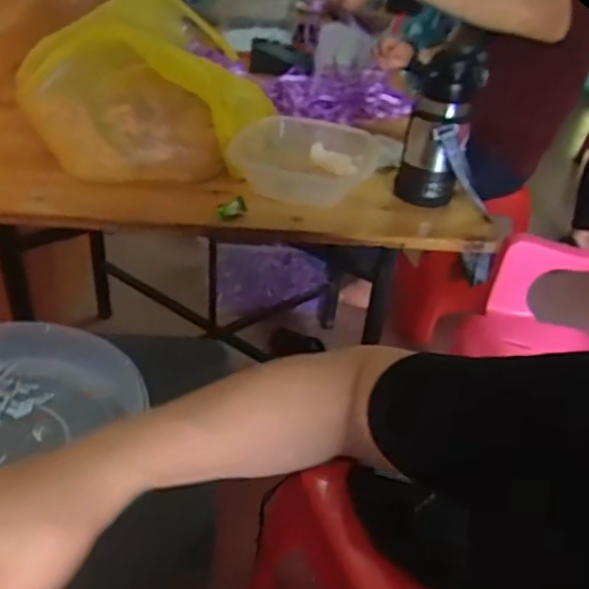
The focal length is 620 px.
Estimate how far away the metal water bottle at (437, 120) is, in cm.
87.1
